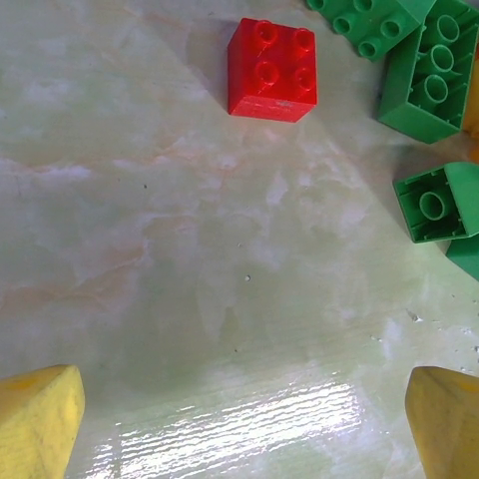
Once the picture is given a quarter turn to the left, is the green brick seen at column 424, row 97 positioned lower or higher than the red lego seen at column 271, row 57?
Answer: Higher
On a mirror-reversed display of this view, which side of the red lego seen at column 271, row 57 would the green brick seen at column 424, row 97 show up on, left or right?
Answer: Left
